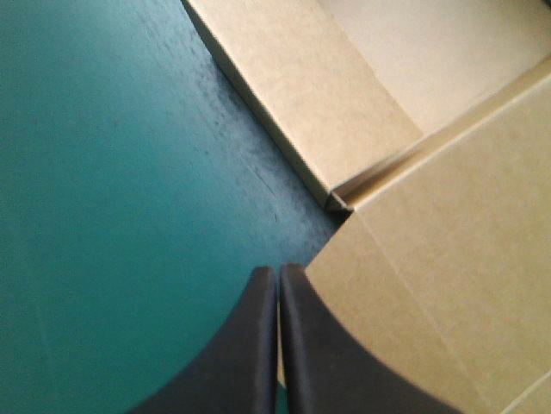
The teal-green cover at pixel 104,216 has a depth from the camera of 0.363 meters.
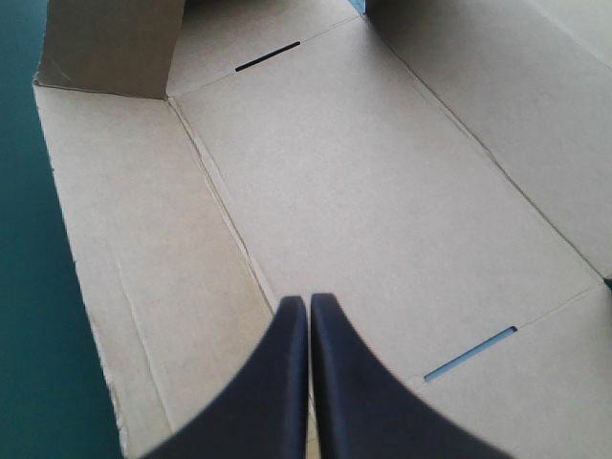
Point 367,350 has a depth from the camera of 0.089 meters.
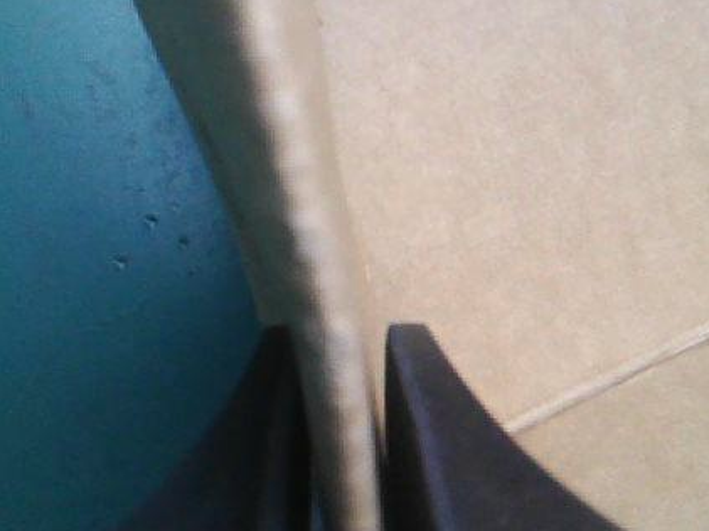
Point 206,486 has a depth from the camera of 0.081 meters.
